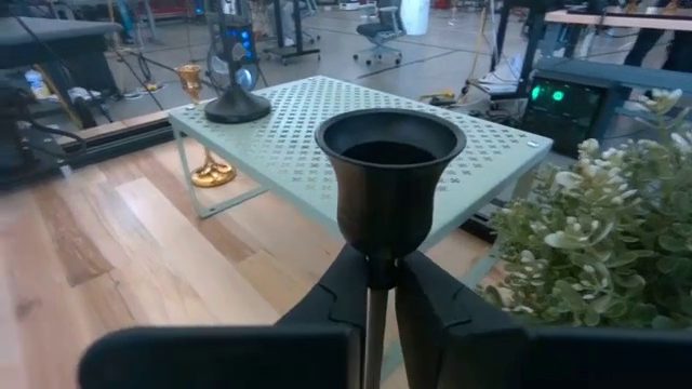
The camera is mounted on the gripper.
Between the spot at <668, 195> and the spot at <505, 168>, the one that comes first in depth is the spot at <668, 195>.
The distance from the camera to the spot at <345, 77> exceeds that to the spot at <101, 220> by 134.9 inches.
Out of the spot at <600, 256> and the spot at <507, 117>, the one further from the camera is the spot at <507, 117>.
Relative to the camera, the spot at <564, 263> sits at a depth of 5.7 inches.
